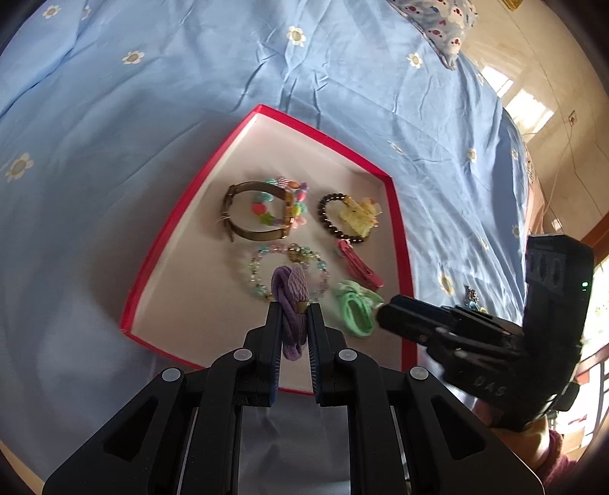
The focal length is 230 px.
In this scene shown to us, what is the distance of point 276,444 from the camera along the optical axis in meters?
0.10

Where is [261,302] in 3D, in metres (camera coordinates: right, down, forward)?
(-0.023, 0.036, 0.159)

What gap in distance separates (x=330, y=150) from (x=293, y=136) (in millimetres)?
52

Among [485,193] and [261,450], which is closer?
[261,450]

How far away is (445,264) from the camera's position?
0.30 metres

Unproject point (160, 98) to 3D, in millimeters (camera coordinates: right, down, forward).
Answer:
(-187, -213, 239)

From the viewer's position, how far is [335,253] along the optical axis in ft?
0.71

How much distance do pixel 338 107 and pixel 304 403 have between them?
1.591 ft

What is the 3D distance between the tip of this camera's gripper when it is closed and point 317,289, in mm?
58

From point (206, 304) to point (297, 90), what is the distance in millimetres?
427

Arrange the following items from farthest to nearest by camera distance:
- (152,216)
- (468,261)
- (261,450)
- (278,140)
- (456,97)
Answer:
(456,97) > (468,261) > (278,140) > (152,216) > (261,450)

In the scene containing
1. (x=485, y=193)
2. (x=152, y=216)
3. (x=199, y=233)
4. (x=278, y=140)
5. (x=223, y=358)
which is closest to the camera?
(x=223, y=358)

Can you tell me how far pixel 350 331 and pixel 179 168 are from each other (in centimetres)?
19.4

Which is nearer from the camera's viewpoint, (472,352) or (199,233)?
(472,352)

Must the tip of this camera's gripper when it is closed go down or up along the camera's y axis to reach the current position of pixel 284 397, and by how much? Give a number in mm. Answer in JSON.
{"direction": "down", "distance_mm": 63}

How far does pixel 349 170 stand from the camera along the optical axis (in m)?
0.30

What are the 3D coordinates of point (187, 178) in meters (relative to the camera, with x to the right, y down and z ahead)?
(-0.087, -0.058, 0.172)

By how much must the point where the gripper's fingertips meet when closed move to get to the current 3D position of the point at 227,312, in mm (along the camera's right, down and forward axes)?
(-43, 6, 15)

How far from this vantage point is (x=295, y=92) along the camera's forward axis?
0.38m

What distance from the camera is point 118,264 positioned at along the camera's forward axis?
0.12 metres

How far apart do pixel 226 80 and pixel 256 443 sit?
48.1cm

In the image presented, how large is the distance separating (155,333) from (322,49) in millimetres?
546

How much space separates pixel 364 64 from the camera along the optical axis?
39.0 centimetres

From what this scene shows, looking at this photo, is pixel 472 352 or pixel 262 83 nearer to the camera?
pixel 472 352

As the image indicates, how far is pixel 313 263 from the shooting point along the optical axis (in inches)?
7.71

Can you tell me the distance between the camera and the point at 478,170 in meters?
0.53

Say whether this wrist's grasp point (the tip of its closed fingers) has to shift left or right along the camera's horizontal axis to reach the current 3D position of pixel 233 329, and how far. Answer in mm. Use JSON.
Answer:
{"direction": "left", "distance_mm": 39}
